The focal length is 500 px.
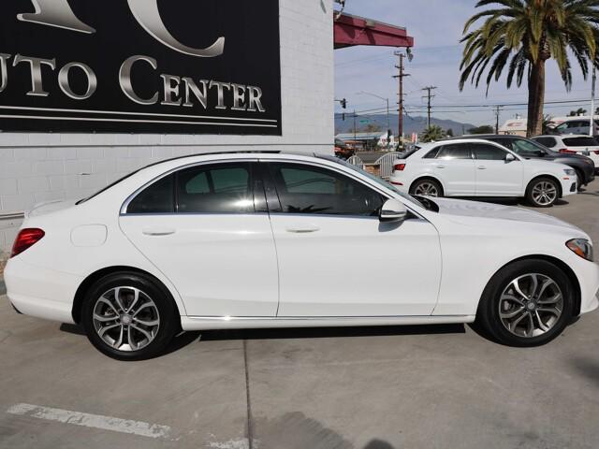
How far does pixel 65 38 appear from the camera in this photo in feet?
23.8

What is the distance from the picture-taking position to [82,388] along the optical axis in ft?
11.4

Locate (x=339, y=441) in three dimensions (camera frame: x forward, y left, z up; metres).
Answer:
(2.82, -0.22, -1.22)

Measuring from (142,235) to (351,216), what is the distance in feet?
5.08

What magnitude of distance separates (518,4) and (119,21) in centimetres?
1623

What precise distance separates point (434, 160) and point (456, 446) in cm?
926

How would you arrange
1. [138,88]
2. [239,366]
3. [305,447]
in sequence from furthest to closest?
[138,88]
[239,366]
[305,447]

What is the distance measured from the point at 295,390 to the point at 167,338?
109 centimetres

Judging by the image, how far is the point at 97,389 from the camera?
11.4 ft

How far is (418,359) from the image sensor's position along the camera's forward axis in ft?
12.5

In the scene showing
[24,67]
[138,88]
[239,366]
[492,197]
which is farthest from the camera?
[492,197]

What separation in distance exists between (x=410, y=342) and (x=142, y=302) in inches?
84.1

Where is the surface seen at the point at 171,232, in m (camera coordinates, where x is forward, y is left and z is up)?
(3.70, 0.94, -0.06)

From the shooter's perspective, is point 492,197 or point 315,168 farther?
point 492,197

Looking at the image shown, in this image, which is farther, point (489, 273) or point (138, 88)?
point (138, 88)

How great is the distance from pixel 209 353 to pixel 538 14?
743 inches

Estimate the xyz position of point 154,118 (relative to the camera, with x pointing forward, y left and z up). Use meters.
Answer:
(8.59, 2.46, 1.81)

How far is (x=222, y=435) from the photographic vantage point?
9.57ft

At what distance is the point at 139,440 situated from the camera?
9.43 feet

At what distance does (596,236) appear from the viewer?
26.3 ft

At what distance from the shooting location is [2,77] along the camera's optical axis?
6613 mm

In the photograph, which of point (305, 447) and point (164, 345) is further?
point (164, 345)

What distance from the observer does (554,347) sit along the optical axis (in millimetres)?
3982
